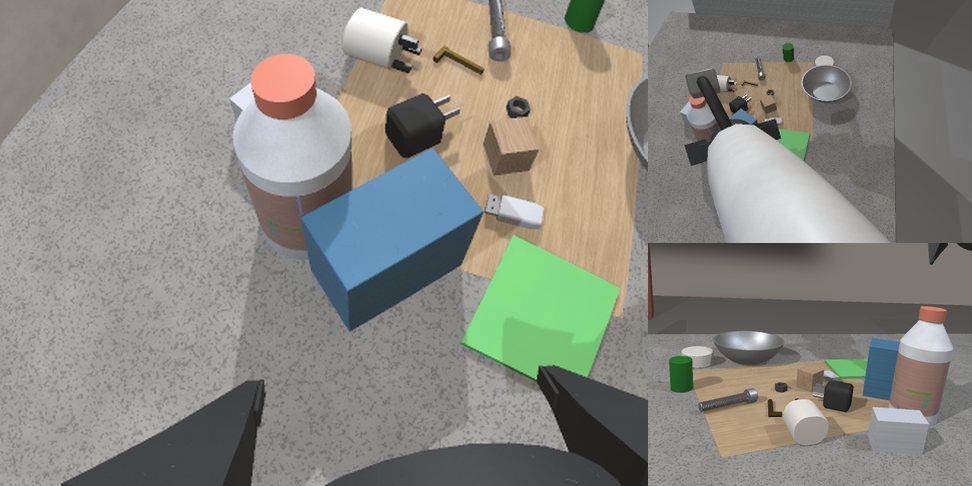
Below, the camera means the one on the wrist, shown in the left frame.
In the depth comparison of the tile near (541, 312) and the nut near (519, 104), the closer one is the tile.
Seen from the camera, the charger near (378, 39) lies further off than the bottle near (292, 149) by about 13 centimetres.
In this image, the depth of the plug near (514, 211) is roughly 36 centimetres.
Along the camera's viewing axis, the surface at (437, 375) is 33 centimetres out.
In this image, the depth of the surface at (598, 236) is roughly 36 centimetres.
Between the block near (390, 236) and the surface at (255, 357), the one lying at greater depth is the surface at (255, 357).
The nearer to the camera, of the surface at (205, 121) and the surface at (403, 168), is the surface at (403, 168).
